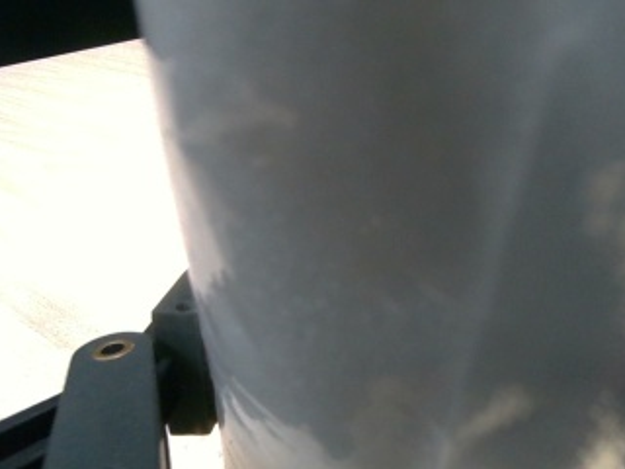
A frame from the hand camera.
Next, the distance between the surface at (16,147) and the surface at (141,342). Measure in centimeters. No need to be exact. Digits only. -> 32
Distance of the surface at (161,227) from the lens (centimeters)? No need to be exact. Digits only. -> 23
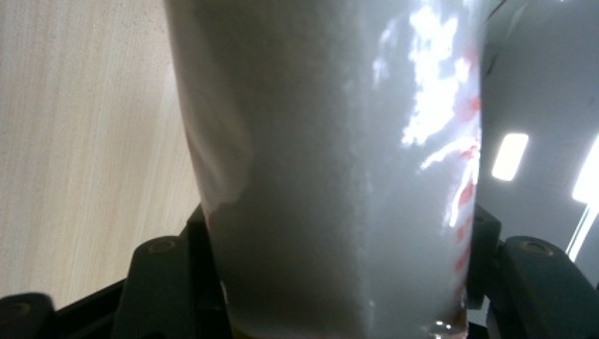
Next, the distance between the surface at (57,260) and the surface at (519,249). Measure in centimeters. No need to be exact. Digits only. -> 24
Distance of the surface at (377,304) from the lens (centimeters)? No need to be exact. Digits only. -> 6
